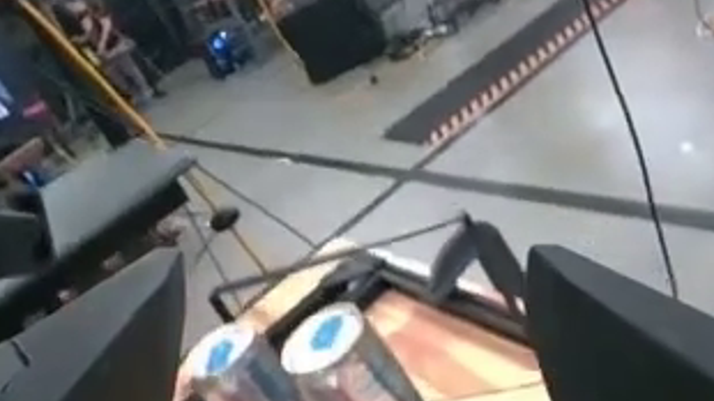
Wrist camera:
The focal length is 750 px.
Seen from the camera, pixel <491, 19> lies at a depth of 4.43m.
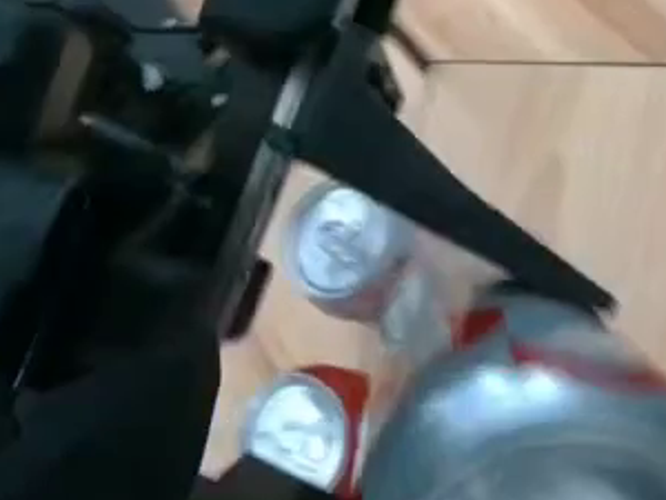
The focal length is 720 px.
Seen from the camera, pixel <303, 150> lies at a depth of 0.14m.
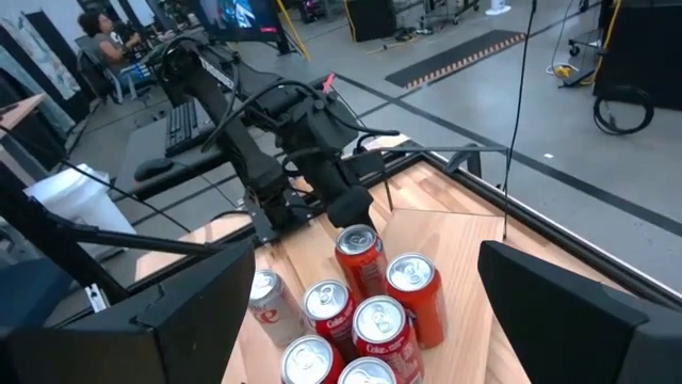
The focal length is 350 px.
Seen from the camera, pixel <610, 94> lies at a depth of 2.05m.
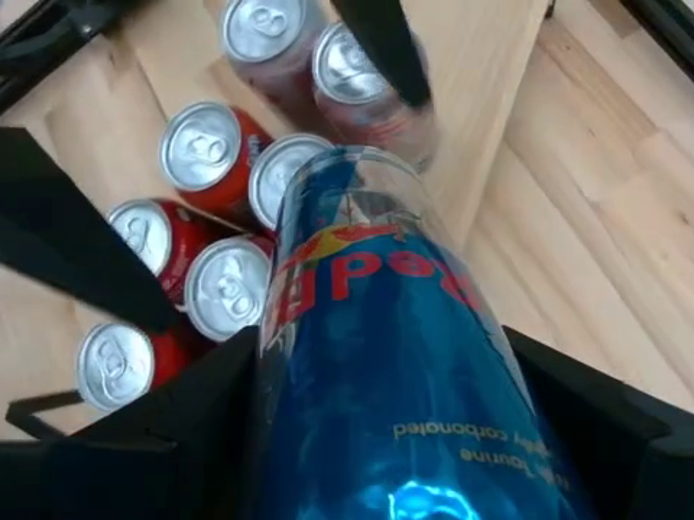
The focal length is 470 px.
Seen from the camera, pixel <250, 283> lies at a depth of 0.24m.
